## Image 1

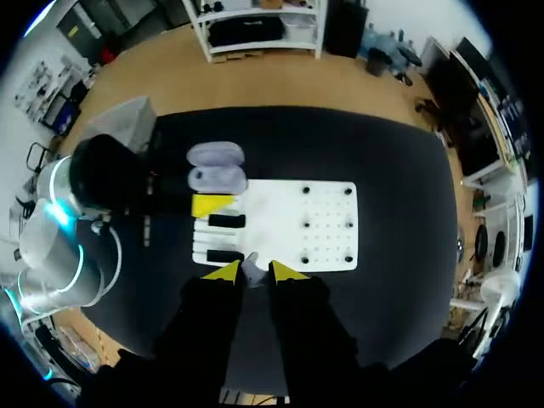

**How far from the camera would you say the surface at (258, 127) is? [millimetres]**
360 mm.

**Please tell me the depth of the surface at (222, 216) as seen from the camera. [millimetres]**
292 mm.

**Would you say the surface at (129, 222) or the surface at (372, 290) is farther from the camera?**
The surface at (129, 222).

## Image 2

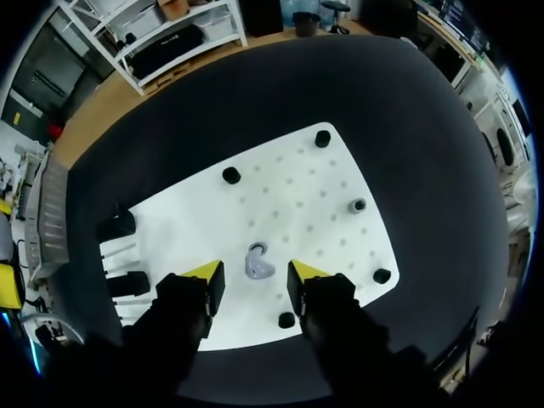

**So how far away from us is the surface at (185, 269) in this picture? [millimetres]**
136 mm.

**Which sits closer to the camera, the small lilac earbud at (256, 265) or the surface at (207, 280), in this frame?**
The surface at (207, 280).

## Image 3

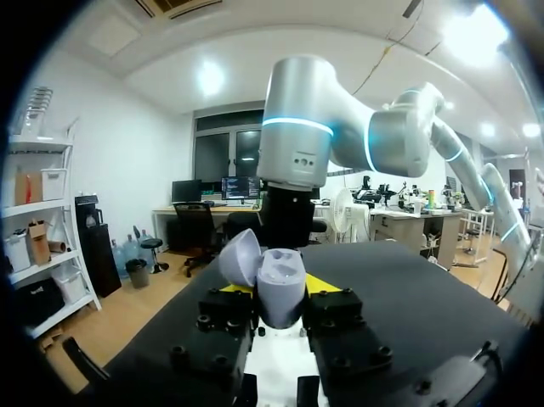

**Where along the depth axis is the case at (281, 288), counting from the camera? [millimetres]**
83 mm.

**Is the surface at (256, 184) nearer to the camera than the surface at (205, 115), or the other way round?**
The surface at (256, 184).

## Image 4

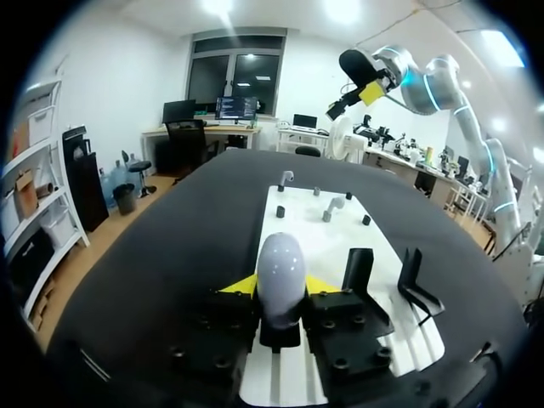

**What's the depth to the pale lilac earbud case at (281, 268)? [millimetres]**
77 mm.

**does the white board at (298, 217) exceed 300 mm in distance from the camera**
No.

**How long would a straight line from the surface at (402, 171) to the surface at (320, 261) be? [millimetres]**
1564 mm.

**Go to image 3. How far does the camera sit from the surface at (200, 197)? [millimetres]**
2563 mm.

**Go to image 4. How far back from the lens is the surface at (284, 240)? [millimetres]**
88 mm.

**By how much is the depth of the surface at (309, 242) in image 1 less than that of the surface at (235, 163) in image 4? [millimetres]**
165 mm.

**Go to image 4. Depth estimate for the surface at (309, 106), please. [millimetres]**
2369 mm.

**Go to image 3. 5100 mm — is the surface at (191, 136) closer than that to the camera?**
Yes.

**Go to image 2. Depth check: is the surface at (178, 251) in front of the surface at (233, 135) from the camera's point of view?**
Yes.

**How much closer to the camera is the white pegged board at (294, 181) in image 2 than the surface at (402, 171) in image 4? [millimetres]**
1136 mm.

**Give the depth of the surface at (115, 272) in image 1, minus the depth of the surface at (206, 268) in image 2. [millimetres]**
211 mm.

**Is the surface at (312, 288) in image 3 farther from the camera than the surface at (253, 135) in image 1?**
No.

